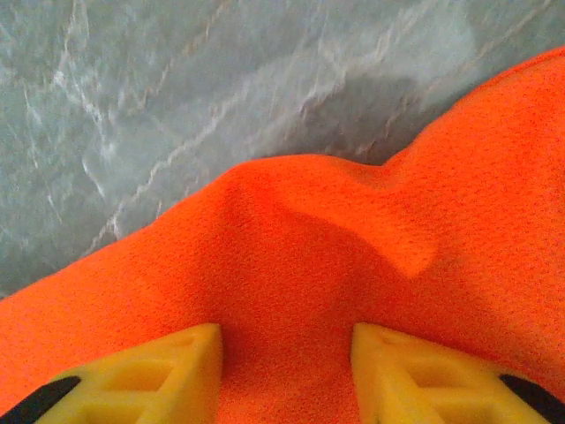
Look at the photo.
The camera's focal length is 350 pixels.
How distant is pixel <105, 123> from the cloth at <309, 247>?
2.7 in.
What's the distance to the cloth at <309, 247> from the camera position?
3.4 in.
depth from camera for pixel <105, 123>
3.8 in.
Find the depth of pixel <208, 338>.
3.2 in.
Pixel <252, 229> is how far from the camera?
3.5 in.
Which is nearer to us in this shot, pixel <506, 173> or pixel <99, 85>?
Pixel <506, 173>.
